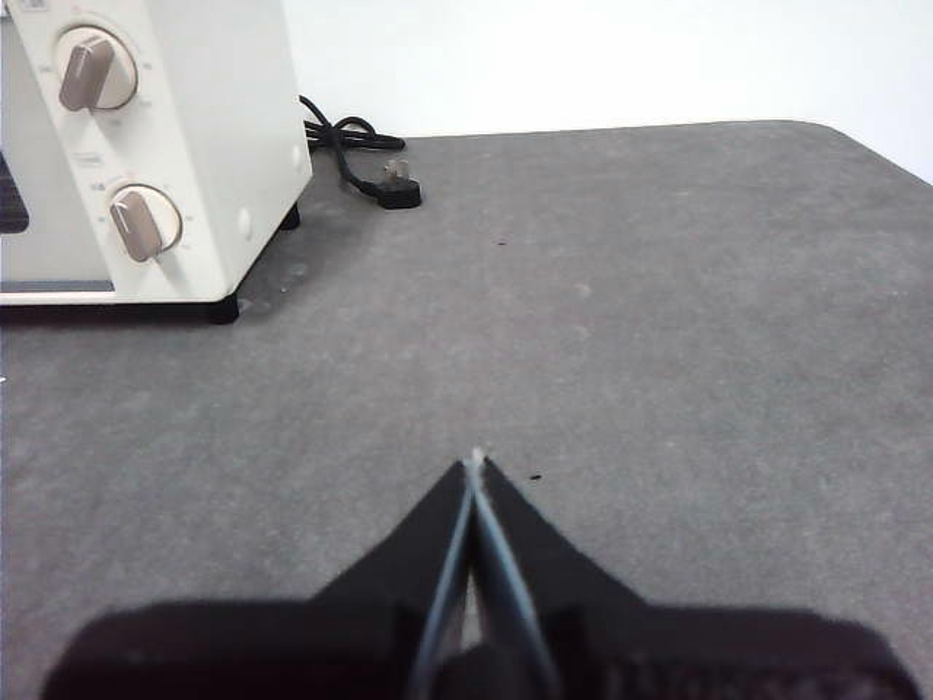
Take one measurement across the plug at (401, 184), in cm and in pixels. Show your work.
True span ≈ 3.3 cm
Opposite edges: (381, 184), (419, 184)
Span in pixels = 419 - 381 = 38 px
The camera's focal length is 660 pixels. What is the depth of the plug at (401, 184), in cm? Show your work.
Depth = focal length · true span / span in pixels = 660 · 3.3 / 38 = 57.3 cm
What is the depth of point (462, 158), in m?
0.666
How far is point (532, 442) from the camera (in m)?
0.313
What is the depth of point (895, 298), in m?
0.412
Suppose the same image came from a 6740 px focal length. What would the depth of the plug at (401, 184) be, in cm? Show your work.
Depth = focal length · true span / span in pixels = 6740 · 3.3 / 38 = 585.3 cm
